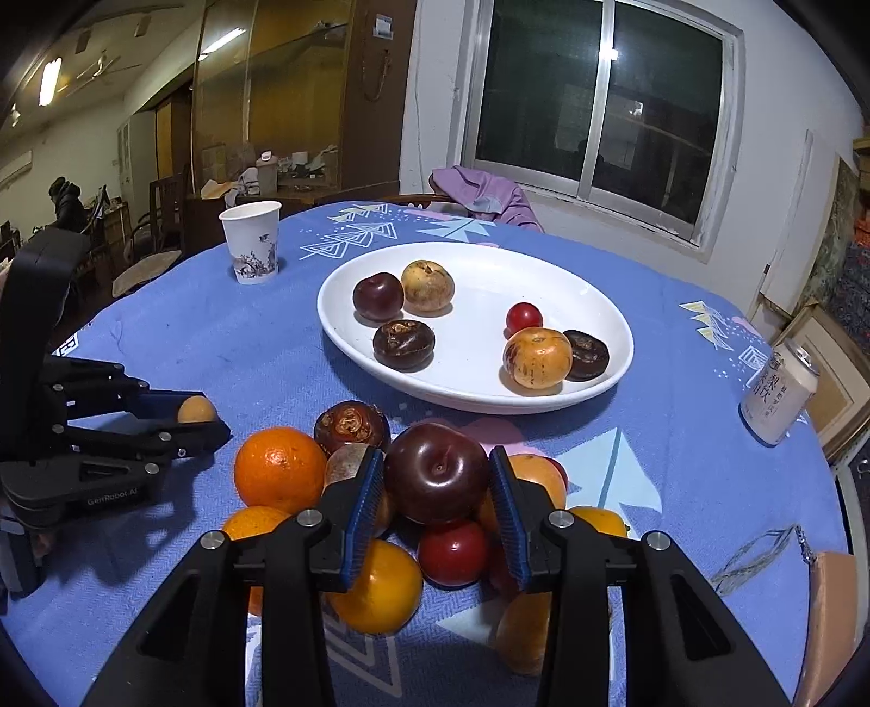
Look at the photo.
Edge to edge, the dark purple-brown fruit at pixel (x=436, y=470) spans 4 centimetres.
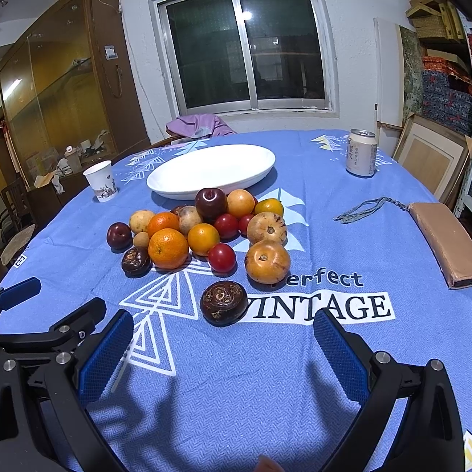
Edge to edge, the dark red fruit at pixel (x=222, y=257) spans 3 centimetres.
